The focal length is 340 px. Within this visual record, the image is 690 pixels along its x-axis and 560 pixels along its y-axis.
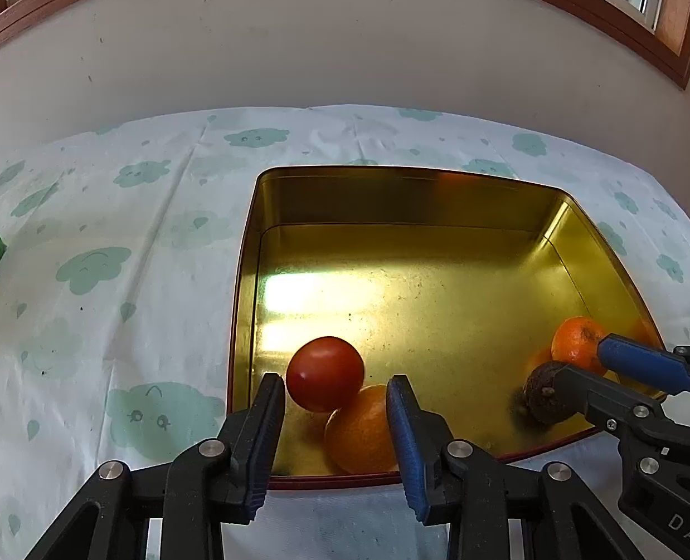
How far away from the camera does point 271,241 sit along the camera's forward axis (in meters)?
0.229

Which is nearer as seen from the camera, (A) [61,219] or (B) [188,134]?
(A) [61,219]

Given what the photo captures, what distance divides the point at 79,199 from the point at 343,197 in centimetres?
26.0

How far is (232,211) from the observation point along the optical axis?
249 millimetres

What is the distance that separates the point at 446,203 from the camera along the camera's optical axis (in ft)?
0.776

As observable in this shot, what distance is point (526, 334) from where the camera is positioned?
196 mm

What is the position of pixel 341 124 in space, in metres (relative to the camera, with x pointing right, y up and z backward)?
(-0.002, 0.173, -0.353)

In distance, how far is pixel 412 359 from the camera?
0.180 m

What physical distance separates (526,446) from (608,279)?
131 mm

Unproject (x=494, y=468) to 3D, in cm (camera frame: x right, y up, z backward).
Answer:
(3.6, -4.4, -6.6)

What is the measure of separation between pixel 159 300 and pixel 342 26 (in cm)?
45.8

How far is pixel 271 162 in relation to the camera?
29.8 cm

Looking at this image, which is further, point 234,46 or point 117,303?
point 234,46

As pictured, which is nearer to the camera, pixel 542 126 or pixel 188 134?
pixel 188 134

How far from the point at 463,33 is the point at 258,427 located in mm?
580

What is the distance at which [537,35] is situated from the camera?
1.312 ft

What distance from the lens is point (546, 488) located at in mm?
58

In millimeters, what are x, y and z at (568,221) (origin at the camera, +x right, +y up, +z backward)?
(177, 48, -228)

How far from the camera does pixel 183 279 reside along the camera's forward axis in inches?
7.98

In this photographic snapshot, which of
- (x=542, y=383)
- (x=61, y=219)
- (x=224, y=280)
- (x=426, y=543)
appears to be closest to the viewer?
(x=426, y=543)

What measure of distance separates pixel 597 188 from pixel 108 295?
0.531 metres

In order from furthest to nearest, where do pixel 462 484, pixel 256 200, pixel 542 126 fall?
pixel 542 126 → pixel 256 200 → pixel 462 484

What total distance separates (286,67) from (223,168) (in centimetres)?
27.7
